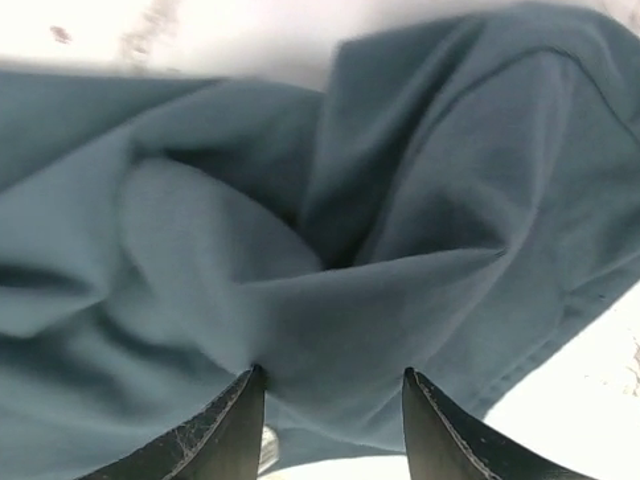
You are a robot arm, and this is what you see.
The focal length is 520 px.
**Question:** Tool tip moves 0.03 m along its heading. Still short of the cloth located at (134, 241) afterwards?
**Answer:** yes

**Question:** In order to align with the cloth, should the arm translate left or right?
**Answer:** left

